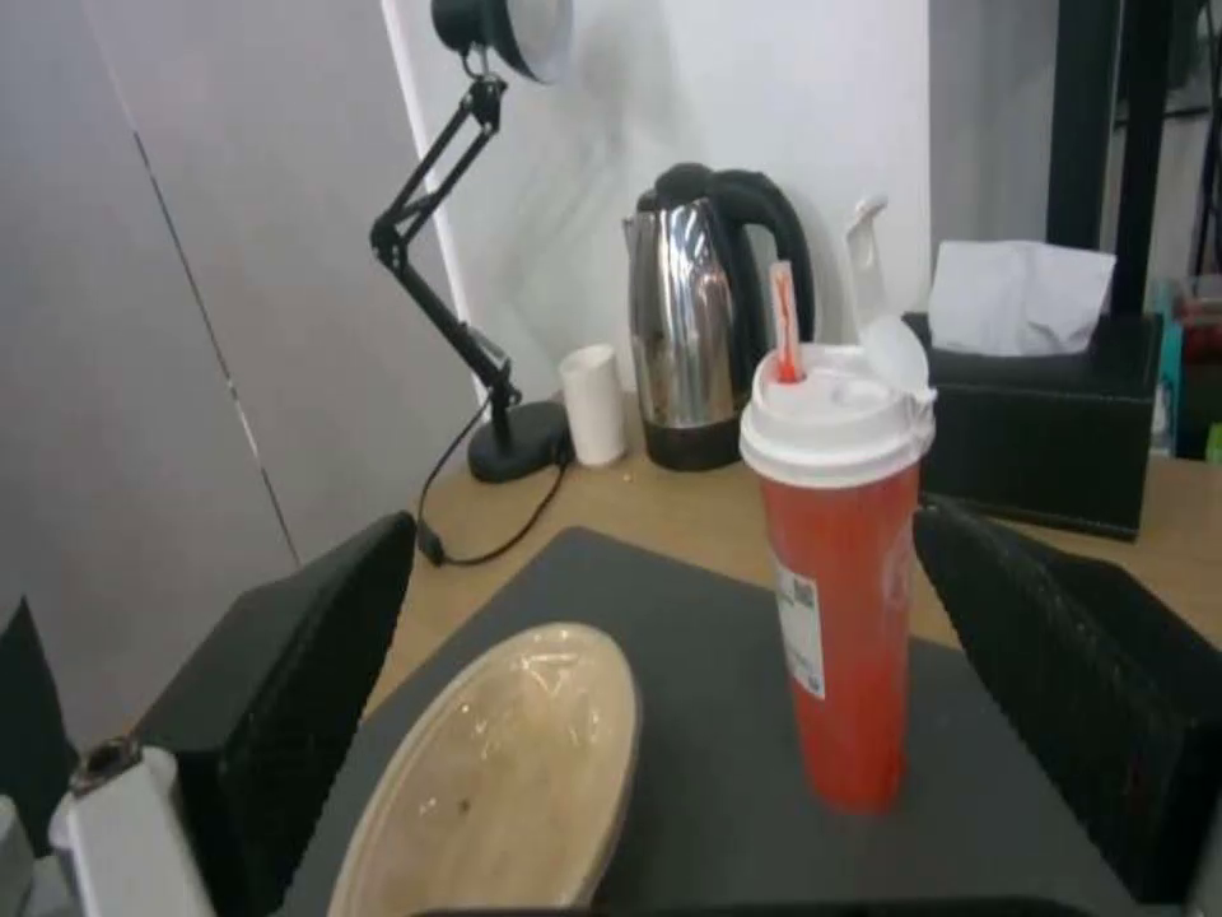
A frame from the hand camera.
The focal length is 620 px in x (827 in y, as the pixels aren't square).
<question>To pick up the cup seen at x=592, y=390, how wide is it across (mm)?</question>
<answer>It measures about 67 millimetres.</answer>
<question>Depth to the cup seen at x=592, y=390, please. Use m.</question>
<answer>Estimated at 0.720 metres.</answer>
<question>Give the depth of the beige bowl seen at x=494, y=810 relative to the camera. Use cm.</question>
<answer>38.4 centimetres or so.</answer>
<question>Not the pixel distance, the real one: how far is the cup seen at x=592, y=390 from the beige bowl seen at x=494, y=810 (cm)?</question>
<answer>Straight line: 40.7 centimetres.</answer>
